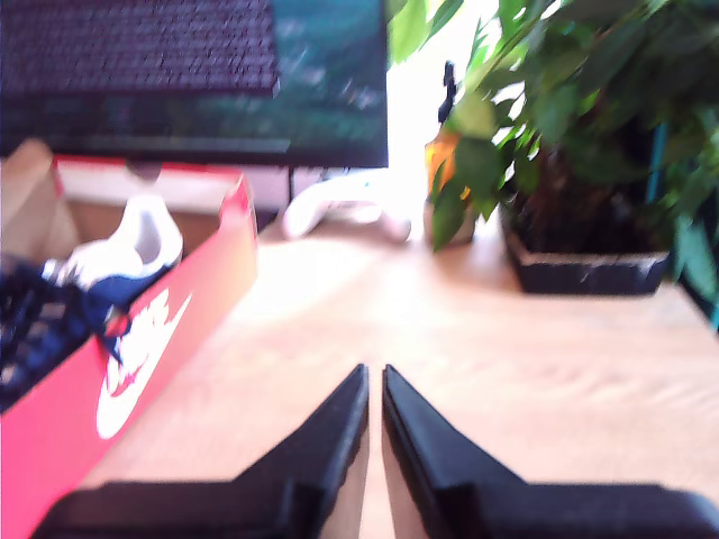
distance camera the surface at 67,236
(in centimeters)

Roughly 54.0 cm from the viewpoint.

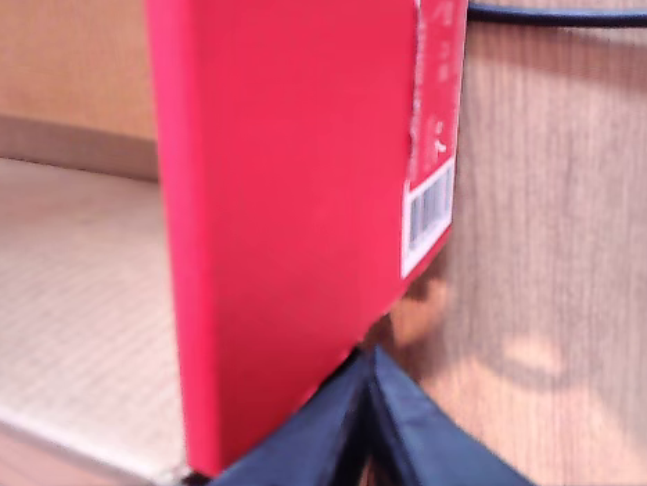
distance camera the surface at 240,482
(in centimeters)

Roughly 8.2 cm from the viewpoint.

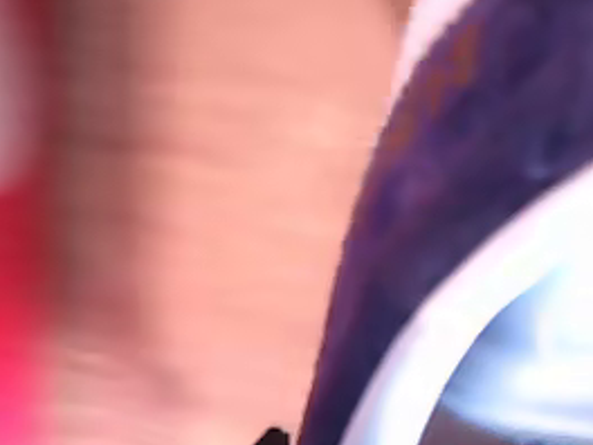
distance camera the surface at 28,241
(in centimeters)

Roughly 22.0 cm from the viewpoint.

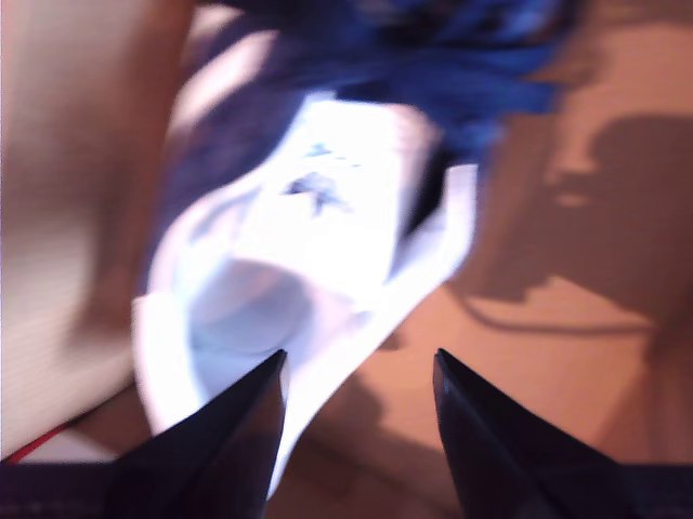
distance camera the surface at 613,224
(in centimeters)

Roughly 18.9 cm from the viewpoint.

